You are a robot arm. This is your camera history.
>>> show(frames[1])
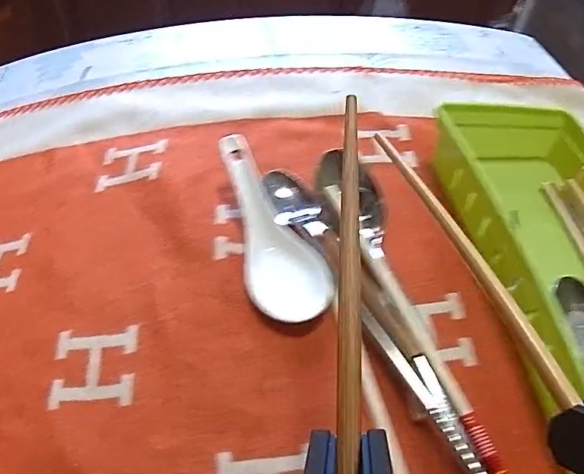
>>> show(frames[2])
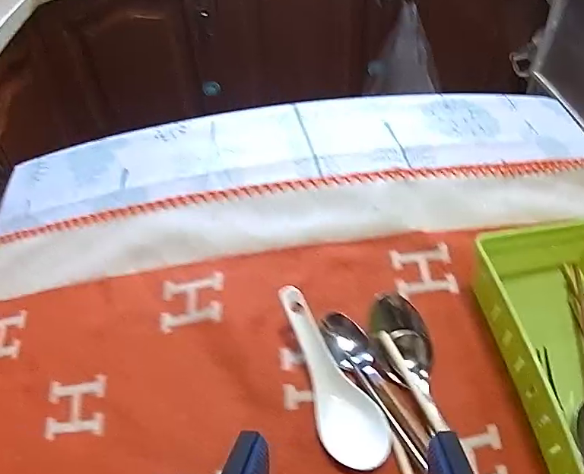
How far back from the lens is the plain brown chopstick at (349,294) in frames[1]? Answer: Approx. 14.5 cm
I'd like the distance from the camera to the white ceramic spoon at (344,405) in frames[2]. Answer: Approx. 26.8 cm
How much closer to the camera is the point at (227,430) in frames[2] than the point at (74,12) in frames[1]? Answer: 56.0 cm
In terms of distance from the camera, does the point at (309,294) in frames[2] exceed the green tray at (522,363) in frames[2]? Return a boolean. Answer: True
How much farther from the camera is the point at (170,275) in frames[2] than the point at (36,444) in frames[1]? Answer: 16.5 cm
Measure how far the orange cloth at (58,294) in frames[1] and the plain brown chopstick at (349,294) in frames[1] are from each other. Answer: Approx. 18.3 cm
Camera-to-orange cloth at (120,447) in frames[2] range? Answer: Approx. 26.9 cm
